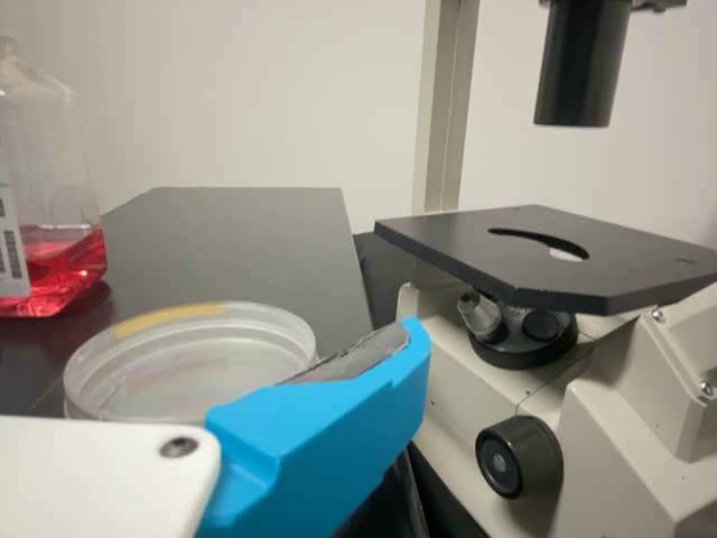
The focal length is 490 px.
estimated depth of the spot at 614,326: 0.349 meters
dish (x, y): 191,360
the spot at 439,392 z-depth: 0.389 meters
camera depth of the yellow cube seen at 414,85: Yellow cube not visible
